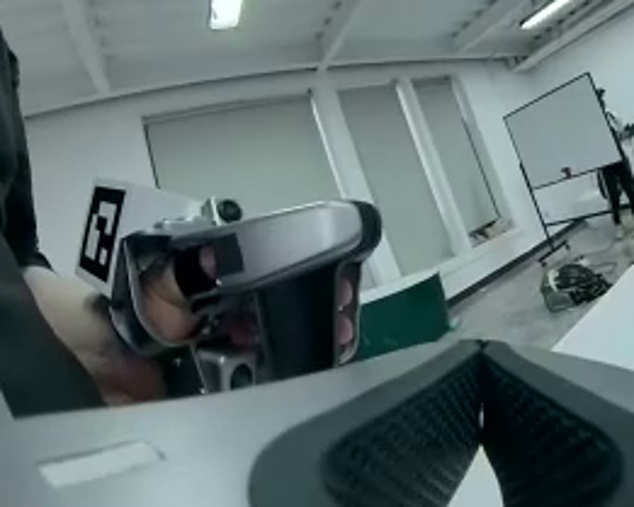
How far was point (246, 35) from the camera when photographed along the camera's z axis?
305.1 centimetres

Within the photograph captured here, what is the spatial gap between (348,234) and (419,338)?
3.132m

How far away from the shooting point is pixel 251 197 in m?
3.637

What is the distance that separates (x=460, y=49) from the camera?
3.750 metres

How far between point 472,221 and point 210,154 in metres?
2.992

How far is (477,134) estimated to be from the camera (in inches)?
164.58

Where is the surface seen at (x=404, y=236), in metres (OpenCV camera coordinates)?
(0.916, -0.168, 3.981)

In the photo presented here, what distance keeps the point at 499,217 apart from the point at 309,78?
2864 mm

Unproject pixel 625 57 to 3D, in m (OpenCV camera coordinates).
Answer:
(3.561, -2.338, 2.892)

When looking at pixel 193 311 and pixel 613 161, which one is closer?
pixel 193 311

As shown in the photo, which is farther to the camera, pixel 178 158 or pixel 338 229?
pixel 178 158

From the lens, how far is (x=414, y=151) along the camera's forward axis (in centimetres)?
406.2

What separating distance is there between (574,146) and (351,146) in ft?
7.626

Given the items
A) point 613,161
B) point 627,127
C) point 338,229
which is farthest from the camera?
point 627,127

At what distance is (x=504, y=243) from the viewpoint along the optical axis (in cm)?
404.8

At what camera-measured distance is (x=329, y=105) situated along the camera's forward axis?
3.759 m

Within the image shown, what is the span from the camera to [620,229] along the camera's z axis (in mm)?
2962

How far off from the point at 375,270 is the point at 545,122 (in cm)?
233.9

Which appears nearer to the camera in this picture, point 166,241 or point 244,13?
point 166,241

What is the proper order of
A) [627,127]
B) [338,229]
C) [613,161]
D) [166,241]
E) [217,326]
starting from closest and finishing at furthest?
[338,229] < [166,241] < [217,326] < [613,161] < [627,127]

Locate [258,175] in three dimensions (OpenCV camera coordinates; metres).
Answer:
(-0.567, -0.710, 3.660)

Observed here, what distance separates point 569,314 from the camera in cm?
228.9

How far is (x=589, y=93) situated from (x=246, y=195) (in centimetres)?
334.5
